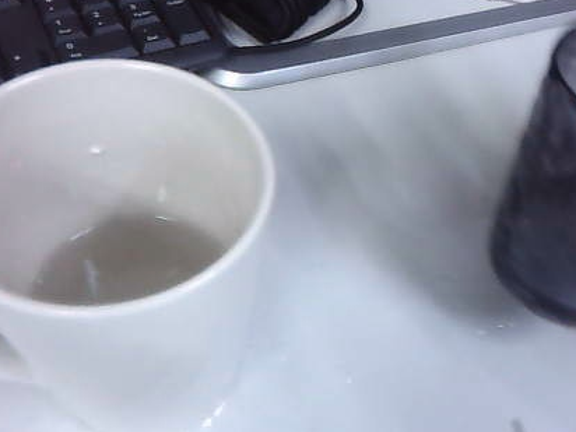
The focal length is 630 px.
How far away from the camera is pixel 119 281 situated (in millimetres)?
261

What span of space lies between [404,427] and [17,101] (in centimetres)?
18.6

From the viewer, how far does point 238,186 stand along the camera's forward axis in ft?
0.637

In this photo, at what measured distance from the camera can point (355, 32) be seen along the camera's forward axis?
1.305ft

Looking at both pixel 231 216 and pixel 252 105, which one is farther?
pixel 252 105

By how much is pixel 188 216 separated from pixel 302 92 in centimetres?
15.7

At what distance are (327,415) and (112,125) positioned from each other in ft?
0.464

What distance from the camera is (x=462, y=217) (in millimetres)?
323

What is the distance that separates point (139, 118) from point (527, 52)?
11.62 inches

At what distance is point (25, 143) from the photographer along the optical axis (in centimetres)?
19.3

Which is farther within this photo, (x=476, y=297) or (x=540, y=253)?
(x=476, y=297)

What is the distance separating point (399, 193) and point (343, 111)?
0.206 ft

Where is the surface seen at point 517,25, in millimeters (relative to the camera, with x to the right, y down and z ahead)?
(150, -124, 409)

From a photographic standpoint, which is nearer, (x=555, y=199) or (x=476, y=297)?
(x=555, y=199)

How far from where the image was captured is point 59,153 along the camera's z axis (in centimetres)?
20.4

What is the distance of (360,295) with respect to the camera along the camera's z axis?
291mm

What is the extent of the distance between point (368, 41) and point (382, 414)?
226mm

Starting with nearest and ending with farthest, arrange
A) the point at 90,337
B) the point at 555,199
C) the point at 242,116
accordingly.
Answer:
the point at 90,337 → the point at 242,116 → the point at 555,199

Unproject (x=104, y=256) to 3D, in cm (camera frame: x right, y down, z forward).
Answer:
(-7.0, 1.6, 24.8)

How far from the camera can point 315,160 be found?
0.337 meters

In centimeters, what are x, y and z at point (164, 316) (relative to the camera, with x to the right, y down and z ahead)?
(-2.9, 2.4, 15.4)

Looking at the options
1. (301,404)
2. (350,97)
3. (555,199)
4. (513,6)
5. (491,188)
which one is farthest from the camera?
(513,6)

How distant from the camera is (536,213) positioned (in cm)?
21.3
